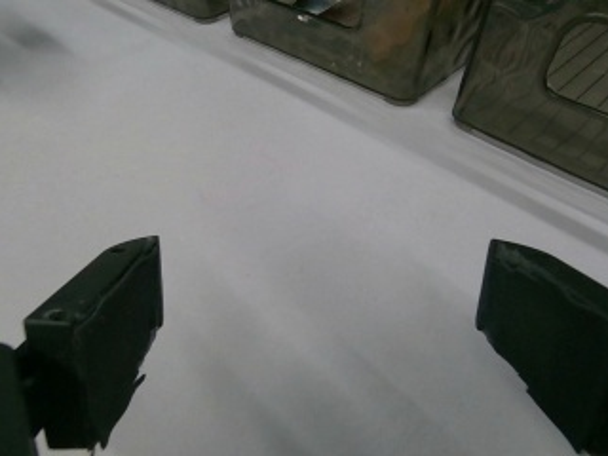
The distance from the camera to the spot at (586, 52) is 0.254 m.
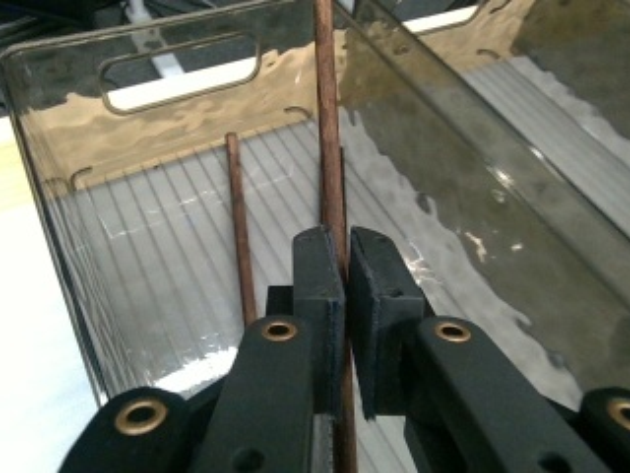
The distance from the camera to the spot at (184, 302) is 0.197 m.
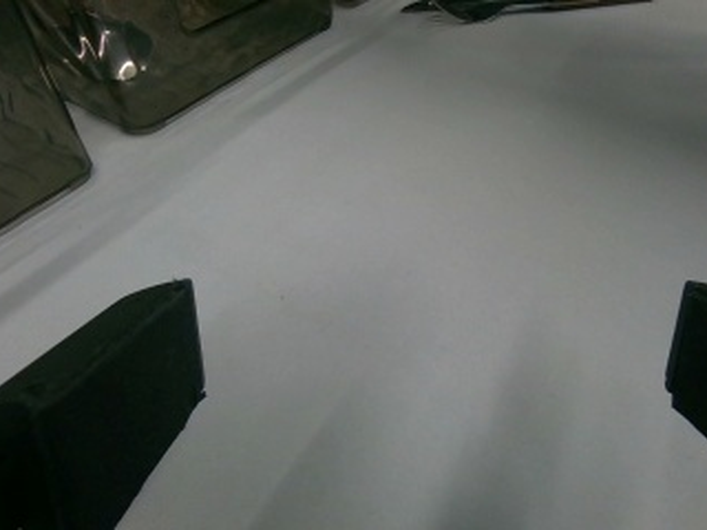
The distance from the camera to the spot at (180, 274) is 0.168 m.
